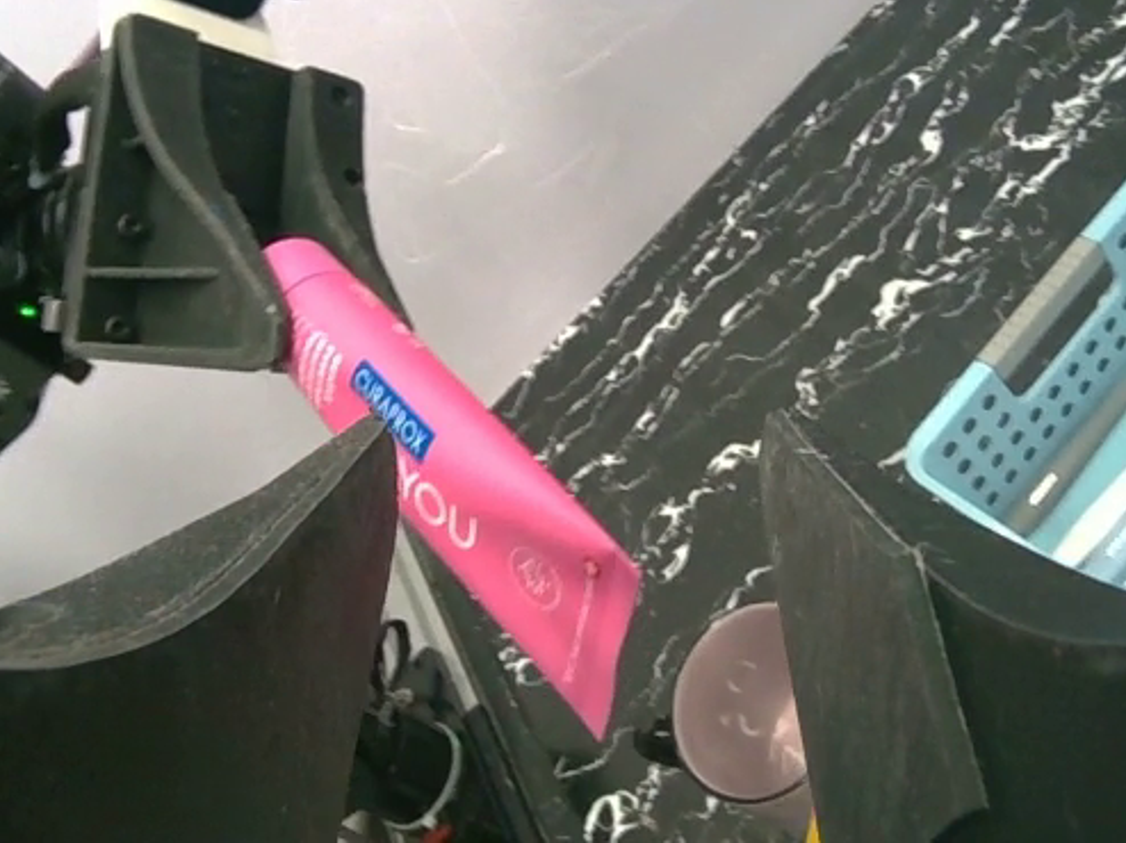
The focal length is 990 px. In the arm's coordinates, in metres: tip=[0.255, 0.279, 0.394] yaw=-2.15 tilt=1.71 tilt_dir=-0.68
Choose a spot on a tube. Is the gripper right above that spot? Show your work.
Tube: at (461, 481)
Spot straight below the gripper: below the image
Offset right in the image: about -0.042 m
Offset up in the image: about 0.026 m
Image right, in the arm's axes = (cos(yaw), sin(yaw)) = (cos(-2.15), sin(-2.15)) = (-0.547, -0.837)
Image up, in the arm's axes = (-sin(yaw), cos(yaw)) = (0.837, -0.547)
Move = offset right * image right + offset up * image up = -0.042 * (-0.547, -0.837) + 0.026 * (0.837, -0.547) = (0.045, 0.021) m
Goal = tip + move = (0.255, 0.279) + (0.045, 0.021) = (0.300, 0.300) m
Distance to move = sqrt(0.045^2 + 0.021^2) = 0.050 m
Lined up (within 0.02 m)? 0.050 >= 0.02, so no
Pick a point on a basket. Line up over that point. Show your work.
Basket: at (1086, 365)
Spot straight below the gripper: below the image
Offset right in the image: about 0.072 m
Offset up in the image: about 0.246 m
Image right, in the arm's axes = (cos(yaw), sin(yaw)) = (cos(-2.15), sin(-2.15)) = (-0.547, -0.837)
Image up, in the arm's axes = (-sin(yaw), cos(yaw)) = (0.837, -0.547)
Move = offset right * image right + offset up * image up = 0.072 * (-0.547, -0.837) + 0.246 * (0.837, -0.547) = (0.167, -0.195) m
Goal = tip + move = (0.255, 0.279) + (0.167, -0.195) = (0.422, 0.084) m
Distance to move = sqrt(0.167^2 + (-0.195)^2) = 0.257 m
Already lined up (within 0.02 m)? 0.257 >= 0.02, so no
